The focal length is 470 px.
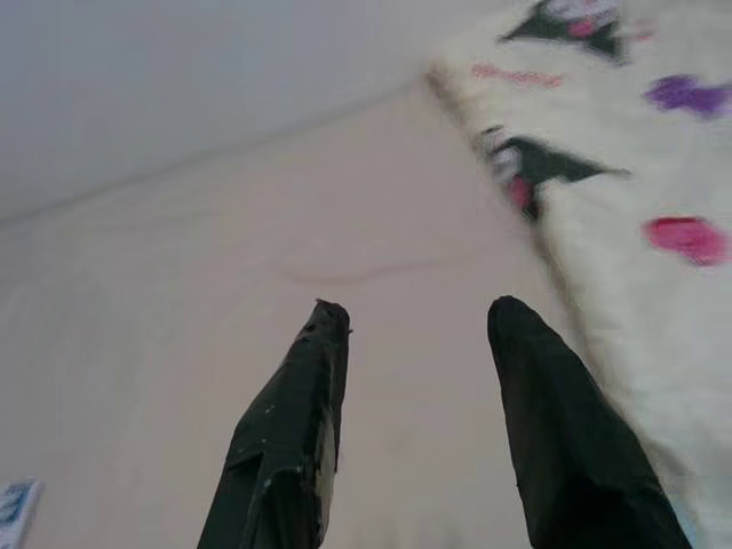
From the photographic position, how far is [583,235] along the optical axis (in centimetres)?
49.7

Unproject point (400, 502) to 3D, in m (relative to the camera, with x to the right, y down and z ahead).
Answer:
(0.026, 0.203, 0.416)

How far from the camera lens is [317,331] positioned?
9.0 centimetres

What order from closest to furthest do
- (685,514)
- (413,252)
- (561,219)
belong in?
(685,514) < (561,219) < (413,252)

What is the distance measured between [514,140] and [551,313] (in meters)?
0.264

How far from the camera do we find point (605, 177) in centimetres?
56.0

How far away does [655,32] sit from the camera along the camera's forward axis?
772 mm

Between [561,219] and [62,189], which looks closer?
[561,219]

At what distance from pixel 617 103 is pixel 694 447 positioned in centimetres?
50.1

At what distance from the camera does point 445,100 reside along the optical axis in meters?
0.842

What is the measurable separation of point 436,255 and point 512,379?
52.8 cm

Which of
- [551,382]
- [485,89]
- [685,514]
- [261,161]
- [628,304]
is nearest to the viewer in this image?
[551,382]

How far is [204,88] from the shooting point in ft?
2.980

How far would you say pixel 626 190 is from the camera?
53.8 centimetres

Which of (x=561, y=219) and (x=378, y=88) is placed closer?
(x=561, y=219)

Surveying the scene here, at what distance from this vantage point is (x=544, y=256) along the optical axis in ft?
1.847

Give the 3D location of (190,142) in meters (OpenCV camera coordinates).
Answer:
(-0.374, -0.273, 0.968)

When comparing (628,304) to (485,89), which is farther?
(485,89)

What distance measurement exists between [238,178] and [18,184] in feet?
1.556

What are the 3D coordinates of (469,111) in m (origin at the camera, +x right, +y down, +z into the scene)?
(0.157, -0.260, 0.749)

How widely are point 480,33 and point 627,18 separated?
0.811ft

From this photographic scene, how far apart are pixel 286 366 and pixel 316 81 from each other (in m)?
0.957

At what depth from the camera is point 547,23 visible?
830mm
